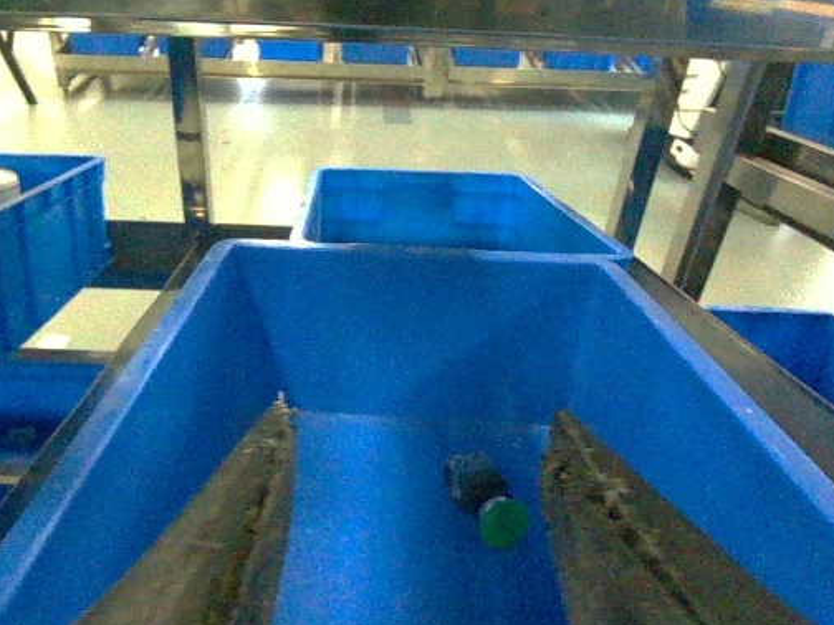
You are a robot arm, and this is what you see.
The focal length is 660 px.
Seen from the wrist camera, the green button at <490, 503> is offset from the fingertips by 8.6cm right.
